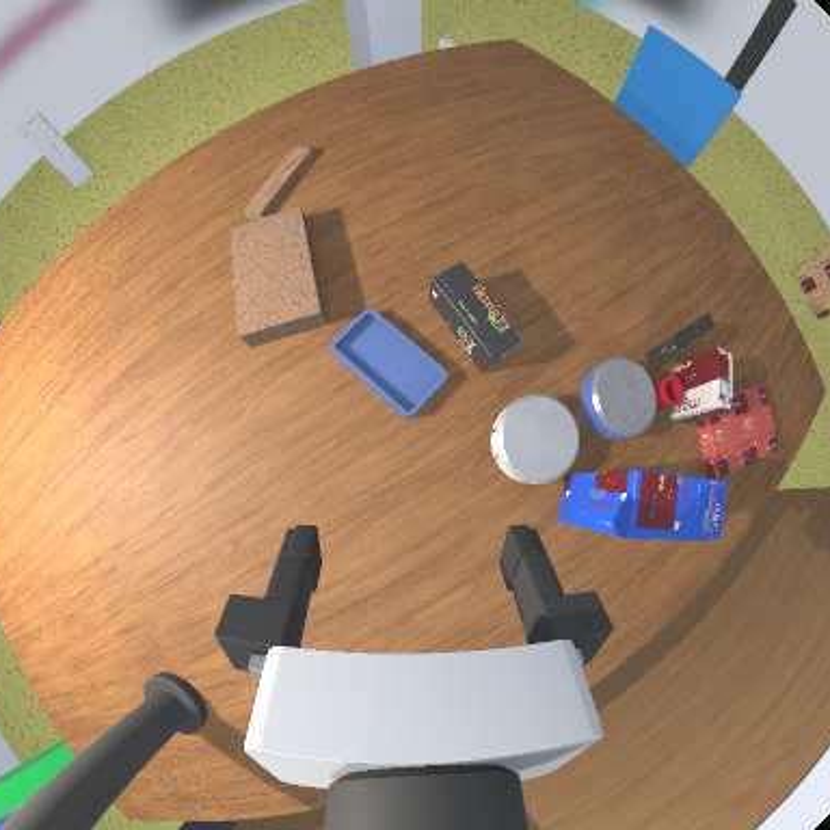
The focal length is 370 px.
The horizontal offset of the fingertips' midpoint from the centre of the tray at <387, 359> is 146 mm.
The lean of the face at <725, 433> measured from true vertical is 90 degrees.
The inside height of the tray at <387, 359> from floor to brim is 11 mm.
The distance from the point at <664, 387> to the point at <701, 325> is 96 mm.
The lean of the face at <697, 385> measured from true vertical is 0 degrees.
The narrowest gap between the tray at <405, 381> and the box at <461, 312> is 34 mm.
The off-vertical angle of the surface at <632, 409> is 90 degrees.
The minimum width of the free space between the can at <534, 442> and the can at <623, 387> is 26 mm.
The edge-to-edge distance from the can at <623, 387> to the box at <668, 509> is 42 mm.
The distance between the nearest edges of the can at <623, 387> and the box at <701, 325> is 36 mm.
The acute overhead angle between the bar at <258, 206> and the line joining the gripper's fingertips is 66 degrees.
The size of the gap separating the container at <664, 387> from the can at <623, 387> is 8 mm.
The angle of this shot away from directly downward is 10 degrees.
